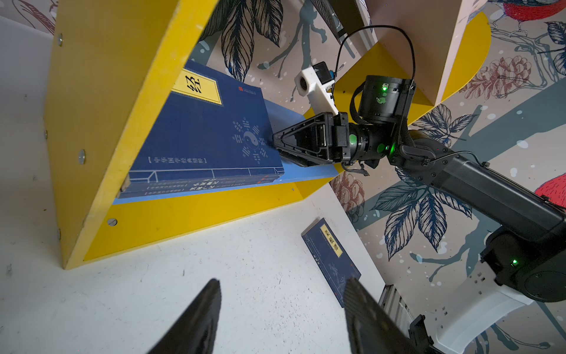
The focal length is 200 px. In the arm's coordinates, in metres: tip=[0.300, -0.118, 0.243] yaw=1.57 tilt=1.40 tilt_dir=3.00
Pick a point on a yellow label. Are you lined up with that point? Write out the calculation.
Yellow label: at (193, 85)
Spot straight below the gripper: below the picture
Gap right in the picture ≈ -0.090 m
Gap up in the picture ≈ 0.177 m
Picture right, in the arm's axes = (cos(yaw), sin(yaw)) = (cos(1.57), sin(1.57)) = (0.001, 1.000)
Picture up, in the arm's axes = (-sin(yaw), cos(yaw)) = (-1.000, 0.001)
Move = gap right × picture right + gap up × picture up = -0.090 × (0.001, 1.000) + 0.177 × (-1.000, 0.001) = (-0.177, -0.090) m
New position = tip + move = (0.300, -0.118) + (-0.177, -0.090) = (0.123, -0.208) m
Distance to move = √((-0.177)² + (-0.090)²) = 0.199 m
Lined up (within 0.02 m)? 0.199 ≥ 0.02, so no
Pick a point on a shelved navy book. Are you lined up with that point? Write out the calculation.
Shelved navy book: at (207, 148)
Spot straight below the gripper: below the picture
Gap right in the picture ≈ -0.048 m
Gap up in the picture ≈ 0.125 m
Picture right, in the arm's axes = (cos(yaw), sin(yaw)) = (cos(1.57), sin(1.57)) = (0.001, 1.000)
Picture up, in the arm's axes = (-sin(yaw), cos(yaw)) = (-1.000, 0.001)
Move = gap right × picture right + gap up × picture up = -0.048 × (0.001, 1.000) + 0.125 × (-1.000, 0.001) = (-0.125, -0.048) m
New position = tip + move = (0.300, -0.118) + (-0.125, -0.048) = (0.175, -0.166) m
Distance to move = √((-0.125)² + (-0.048)²) = 0.134 m
Lined up (within 0.02 m)? 0.134 ≥ 0.02, so no
